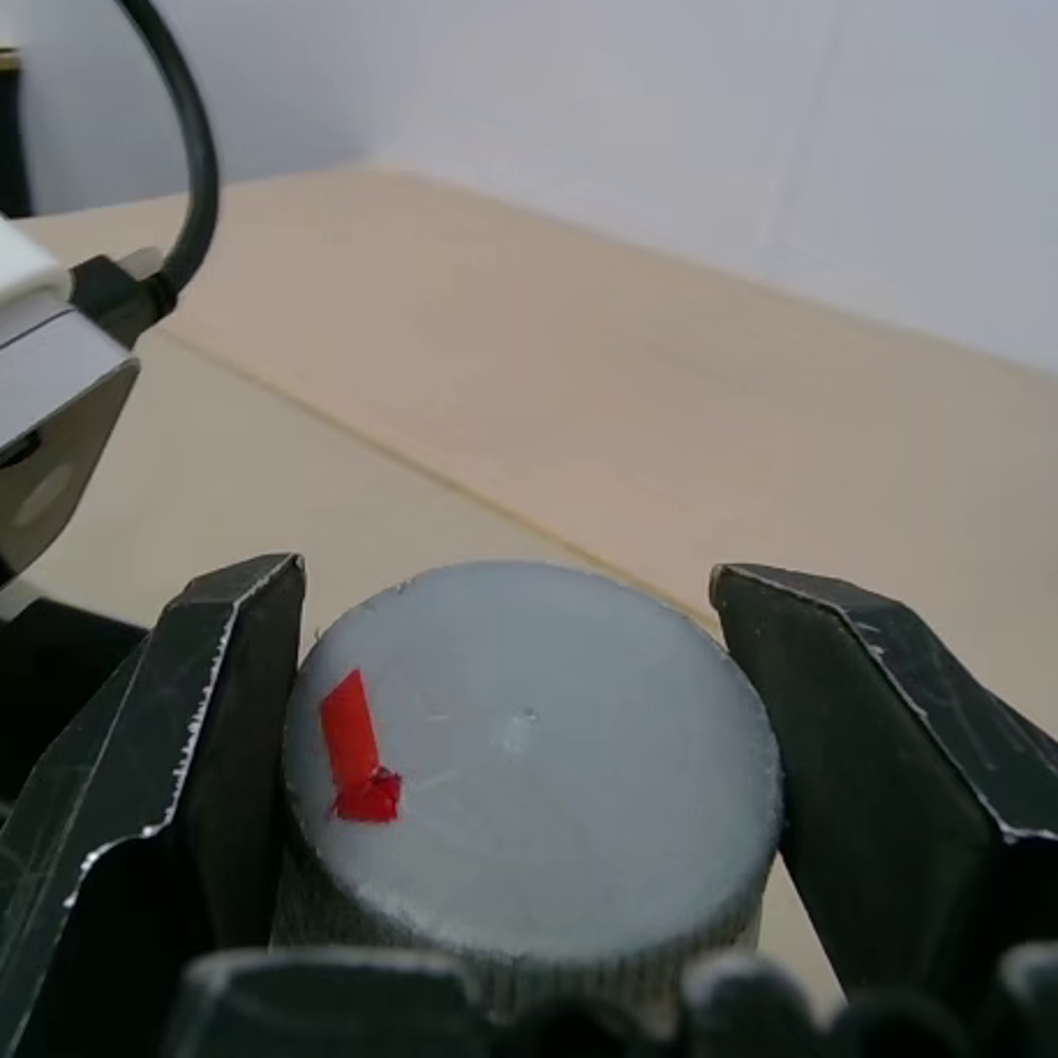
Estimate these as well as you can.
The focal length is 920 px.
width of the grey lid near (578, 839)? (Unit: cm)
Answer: 4.4 cm
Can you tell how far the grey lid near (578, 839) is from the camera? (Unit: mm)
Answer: 74 mm
